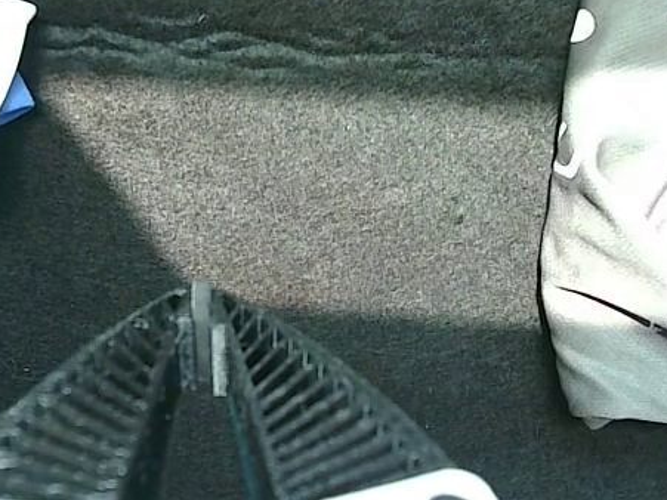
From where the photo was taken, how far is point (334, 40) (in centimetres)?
21.7

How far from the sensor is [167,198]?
227mm

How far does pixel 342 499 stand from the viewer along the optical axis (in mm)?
82

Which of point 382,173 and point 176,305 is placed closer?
point 176,305

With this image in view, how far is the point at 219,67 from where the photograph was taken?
216 millimetres

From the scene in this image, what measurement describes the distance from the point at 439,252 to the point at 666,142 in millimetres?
82

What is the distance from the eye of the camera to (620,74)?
227mm

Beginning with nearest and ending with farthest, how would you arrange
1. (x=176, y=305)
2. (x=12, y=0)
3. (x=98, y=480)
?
1. (x=98, y=480)
2. (x=176, y=305)
3. (x=12, y=0)

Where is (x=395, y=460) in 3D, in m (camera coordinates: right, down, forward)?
(0.008, 0.027, 0.091)

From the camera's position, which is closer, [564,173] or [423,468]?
[423,468]

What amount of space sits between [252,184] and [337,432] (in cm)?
14.4

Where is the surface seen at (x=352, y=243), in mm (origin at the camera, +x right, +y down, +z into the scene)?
(7, -2, 239)

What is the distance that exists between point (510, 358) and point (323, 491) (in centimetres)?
18.4

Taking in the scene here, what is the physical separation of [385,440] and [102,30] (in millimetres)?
170

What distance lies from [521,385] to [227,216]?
0.412 ft

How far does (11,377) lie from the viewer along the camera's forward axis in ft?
0.794

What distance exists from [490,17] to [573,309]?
10.5cm

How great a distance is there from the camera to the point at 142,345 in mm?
113

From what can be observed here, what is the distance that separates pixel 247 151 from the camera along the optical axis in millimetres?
225

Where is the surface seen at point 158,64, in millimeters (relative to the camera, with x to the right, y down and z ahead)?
(-57, -61, 214)

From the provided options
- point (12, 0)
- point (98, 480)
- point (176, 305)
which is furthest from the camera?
point (12, 0)

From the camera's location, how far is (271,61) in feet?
0.711

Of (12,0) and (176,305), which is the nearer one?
(176,305)
